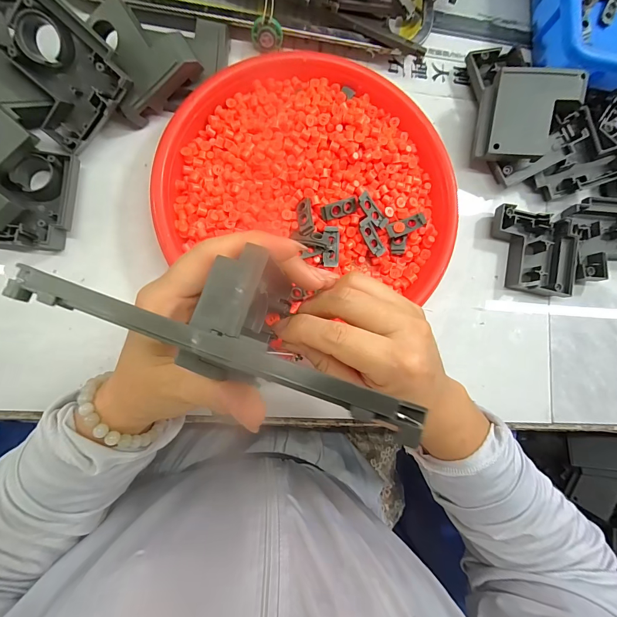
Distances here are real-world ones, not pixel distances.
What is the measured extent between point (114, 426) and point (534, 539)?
291 millimetres

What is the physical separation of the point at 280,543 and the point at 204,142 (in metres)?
0.306

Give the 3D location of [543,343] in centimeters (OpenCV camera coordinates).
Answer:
(23.5, 3.5, 33.5)

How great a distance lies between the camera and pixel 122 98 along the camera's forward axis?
27.1cm

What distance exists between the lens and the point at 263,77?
29.3cm

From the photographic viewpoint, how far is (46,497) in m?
0.200

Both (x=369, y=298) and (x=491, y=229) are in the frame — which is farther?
(x=491, y=229)

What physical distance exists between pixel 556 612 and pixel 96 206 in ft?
1.462

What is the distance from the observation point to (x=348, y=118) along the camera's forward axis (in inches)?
11.47

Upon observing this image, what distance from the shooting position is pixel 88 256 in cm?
28.7

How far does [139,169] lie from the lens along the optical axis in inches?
11.66

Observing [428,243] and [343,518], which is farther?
[428,243]

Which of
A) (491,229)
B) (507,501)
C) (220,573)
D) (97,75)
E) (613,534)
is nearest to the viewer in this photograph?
(220,573)

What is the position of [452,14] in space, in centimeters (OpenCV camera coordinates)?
(15.4, -31.5, 35.9)

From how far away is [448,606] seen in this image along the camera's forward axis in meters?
0.197

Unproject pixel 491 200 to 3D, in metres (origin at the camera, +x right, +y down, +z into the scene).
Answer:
(0.185, -0.109, 0.339)

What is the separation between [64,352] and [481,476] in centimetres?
33.4

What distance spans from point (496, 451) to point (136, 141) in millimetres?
376

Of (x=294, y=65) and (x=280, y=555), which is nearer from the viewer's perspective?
(x=280, y=555)

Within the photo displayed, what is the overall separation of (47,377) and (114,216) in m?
0.144

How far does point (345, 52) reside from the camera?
0.335 metres

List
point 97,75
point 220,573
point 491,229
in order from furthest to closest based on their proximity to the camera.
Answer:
point 491,229 > point 97,75 > point 220,573

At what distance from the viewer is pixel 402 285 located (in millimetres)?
299
